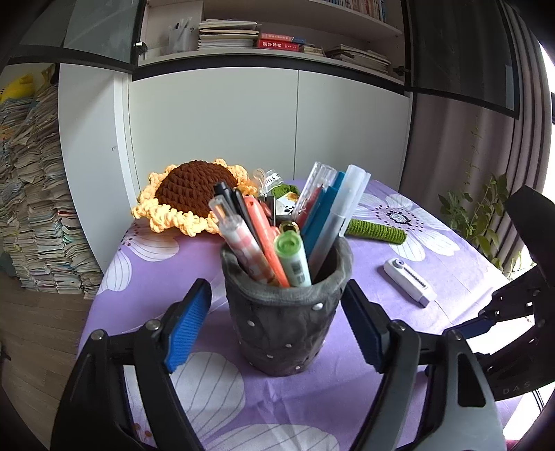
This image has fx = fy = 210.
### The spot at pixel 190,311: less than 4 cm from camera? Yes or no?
no

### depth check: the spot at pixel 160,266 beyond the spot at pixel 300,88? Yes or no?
no

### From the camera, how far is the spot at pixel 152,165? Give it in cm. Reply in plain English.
Roughly 54.5 cm from the viewpoint.

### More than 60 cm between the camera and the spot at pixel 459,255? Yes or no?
no

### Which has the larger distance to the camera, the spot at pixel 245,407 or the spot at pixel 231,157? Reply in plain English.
The more distant is the spot at pixel 231,157.

